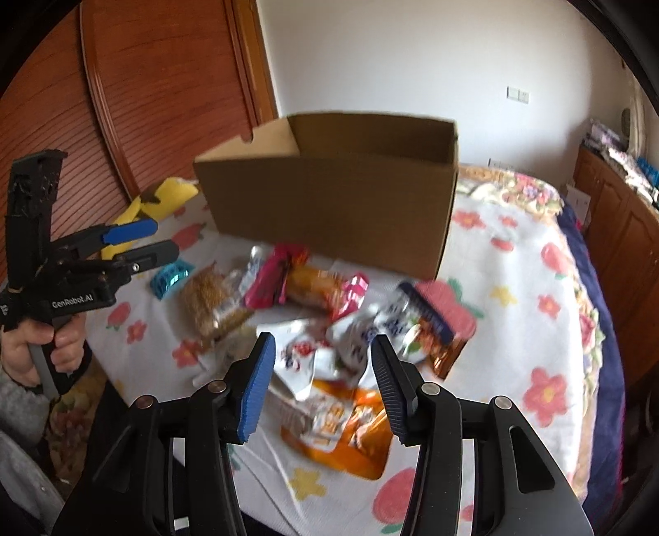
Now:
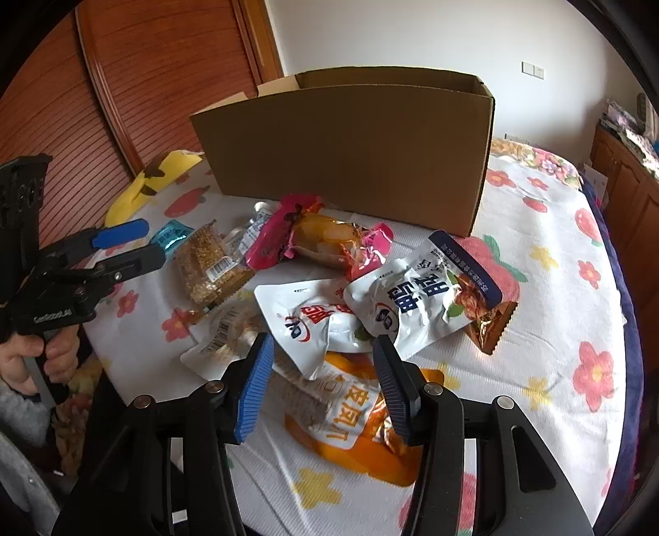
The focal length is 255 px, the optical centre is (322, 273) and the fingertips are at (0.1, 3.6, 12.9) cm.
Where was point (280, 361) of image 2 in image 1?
[276, 385]
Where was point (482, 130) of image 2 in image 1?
[446, 195]
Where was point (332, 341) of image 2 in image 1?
[317, 370]
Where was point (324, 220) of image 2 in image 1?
[311, 273]
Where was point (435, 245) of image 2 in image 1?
[403, 291]
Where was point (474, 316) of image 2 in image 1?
[430, 351]
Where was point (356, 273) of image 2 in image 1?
[336, 316]
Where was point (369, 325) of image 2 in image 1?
[346, 358]
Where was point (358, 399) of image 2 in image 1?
[337, 414]
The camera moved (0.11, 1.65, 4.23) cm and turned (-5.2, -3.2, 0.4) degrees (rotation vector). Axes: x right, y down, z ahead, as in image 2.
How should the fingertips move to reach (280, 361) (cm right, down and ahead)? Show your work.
Same point in image 1: (276, 385)
Lens distortion: too large to triangulate
Depth by eye ≈ 13.3 cm
Right of the camera ≈ -2.3 cm
Down from the camera ≈ 4.8 cm
From the fingertips = (right, down, depth) - fingertips = (-2.3, 4.8, 13.3) - (0.1, 3.6, 12.9) = (-2.4, 1.2, 0.4) cm
Between the fingers? maybe
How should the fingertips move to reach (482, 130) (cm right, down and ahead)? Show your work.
Same point in image 1: (446, 195)
Lens distortion: too large to triangulate
Depth by eye ≈ 12.2 cm
Right of the camera ≈ 10.4 cm
Down from the camera ≈ -9.3 cm
From the fingertips = (right, down, depth) - fingertips = (10.4, -9.3, 12.2) - (0.1, 3.6, 12.9) = (10.3, -12.9, -0.7) cm
Between the fingers? no
